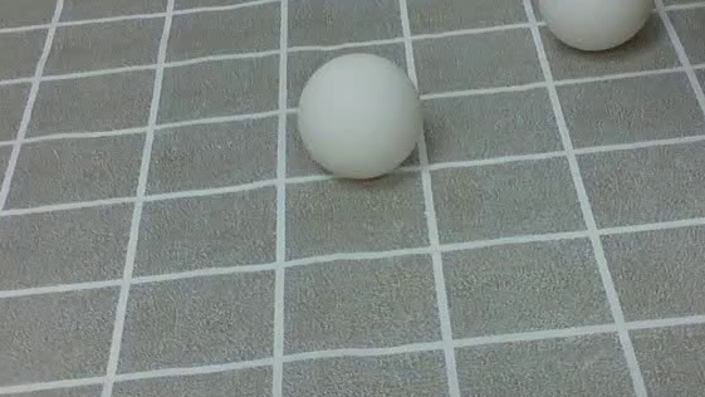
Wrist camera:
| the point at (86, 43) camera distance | 45.5 cm. |
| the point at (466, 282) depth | 33.2 cm. |
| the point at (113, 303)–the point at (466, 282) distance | 10.5 cm. |
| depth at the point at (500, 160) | 37.3 cm. |
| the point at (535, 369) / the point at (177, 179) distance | 14.4 cm. |
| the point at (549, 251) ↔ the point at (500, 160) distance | 4.7 cm. |
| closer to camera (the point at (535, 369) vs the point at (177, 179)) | The point at (535, 369). |
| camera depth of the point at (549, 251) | 33.8 cm. |
